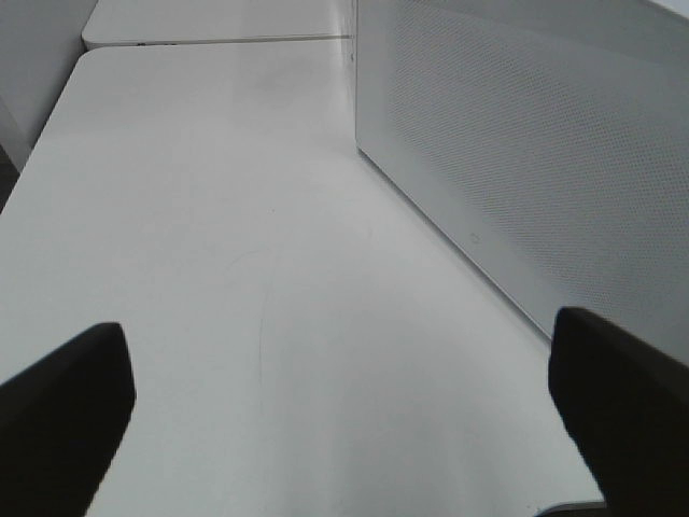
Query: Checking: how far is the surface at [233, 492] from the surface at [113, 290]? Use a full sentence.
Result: The Euclidean distance from the surface at [233, 492] to the surface at [113, 290] measures 20.1 centimeters.
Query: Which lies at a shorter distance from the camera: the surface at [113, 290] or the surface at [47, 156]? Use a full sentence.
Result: Of the surface at [113, 290] and the surface at [47, 156], the shallower in depth is the surface at [113, 290].
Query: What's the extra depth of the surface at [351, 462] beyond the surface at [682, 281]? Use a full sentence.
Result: With the surface at [682, 281] set to zero depth, the surface at [351, 462] sits at 6.7 centimeters.
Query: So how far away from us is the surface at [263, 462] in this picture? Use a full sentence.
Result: The surface at [263, 462] appears at a camera distance of 34.8 centimeters.
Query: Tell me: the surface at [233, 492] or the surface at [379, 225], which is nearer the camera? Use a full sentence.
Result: Comparing the surface at [233, 492] with the surface at [379, 225], the nearer to the camera is the surface at [233, 492].
